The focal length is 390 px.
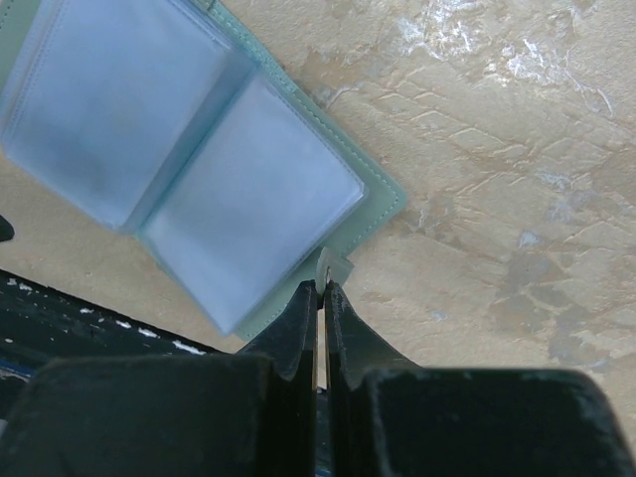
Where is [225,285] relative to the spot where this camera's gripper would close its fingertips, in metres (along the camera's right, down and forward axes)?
(-0.039, -0.001, 0.008)

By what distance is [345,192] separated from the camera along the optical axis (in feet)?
0.433

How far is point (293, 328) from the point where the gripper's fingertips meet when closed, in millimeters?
54

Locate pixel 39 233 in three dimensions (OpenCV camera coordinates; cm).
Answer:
(-14.0, -0.6, 18.9)

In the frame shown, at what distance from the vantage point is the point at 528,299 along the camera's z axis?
0.181 metres

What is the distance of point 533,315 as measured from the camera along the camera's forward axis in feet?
0.605

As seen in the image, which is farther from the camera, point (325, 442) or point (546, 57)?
point (325, 442)

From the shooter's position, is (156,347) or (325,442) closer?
(156,347)

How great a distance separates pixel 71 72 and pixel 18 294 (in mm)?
130

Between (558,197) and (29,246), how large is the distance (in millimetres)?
247

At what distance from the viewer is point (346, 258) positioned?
0.577 feet

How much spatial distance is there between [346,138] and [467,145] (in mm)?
48

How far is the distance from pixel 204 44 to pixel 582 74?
0.434ft

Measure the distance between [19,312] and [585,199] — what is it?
0.929 feet

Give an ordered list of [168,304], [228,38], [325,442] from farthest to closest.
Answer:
[325,442], [168,304], [228,38]

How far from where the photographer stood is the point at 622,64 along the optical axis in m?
0.135

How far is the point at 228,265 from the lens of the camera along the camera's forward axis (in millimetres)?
156

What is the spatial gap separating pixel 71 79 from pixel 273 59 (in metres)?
0.075

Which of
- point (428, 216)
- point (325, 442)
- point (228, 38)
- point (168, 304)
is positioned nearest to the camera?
point (228, 38)

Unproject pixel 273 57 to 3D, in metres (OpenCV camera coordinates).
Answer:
(-0.019, -0.070, 0.145)

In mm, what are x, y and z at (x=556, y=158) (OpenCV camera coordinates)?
(91, -34, 152)

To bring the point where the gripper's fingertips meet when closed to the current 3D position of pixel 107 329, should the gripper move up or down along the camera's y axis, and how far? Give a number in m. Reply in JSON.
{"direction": "down", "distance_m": 0.028}

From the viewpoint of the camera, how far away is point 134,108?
143mm

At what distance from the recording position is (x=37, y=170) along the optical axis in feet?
0.520

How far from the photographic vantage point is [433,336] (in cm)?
19.5

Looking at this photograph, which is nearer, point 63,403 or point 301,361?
point 63,403

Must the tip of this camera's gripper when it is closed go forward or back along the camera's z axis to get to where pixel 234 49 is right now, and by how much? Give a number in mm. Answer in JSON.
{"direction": "back", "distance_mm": 18}
